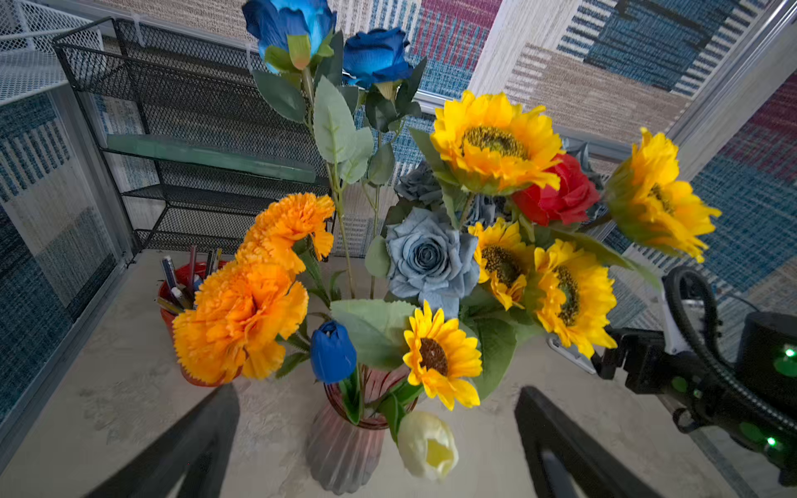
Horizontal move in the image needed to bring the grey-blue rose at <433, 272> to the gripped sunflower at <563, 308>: right.
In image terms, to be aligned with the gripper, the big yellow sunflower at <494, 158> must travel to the left.
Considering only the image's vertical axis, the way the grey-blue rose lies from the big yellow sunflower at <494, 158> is down.
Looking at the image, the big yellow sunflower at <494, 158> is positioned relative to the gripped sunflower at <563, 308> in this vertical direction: up.
